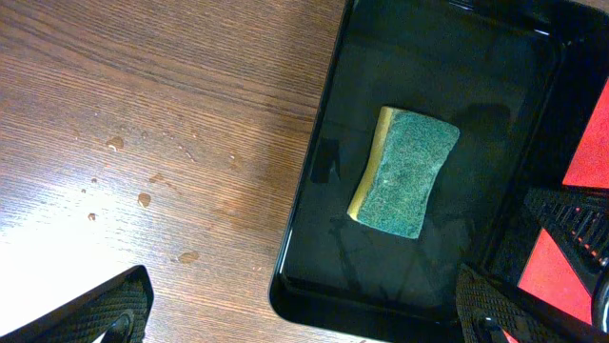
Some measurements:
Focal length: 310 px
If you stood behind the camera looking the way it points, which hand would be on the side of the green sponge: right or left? right
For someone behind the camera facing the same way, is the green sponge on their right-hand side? yes
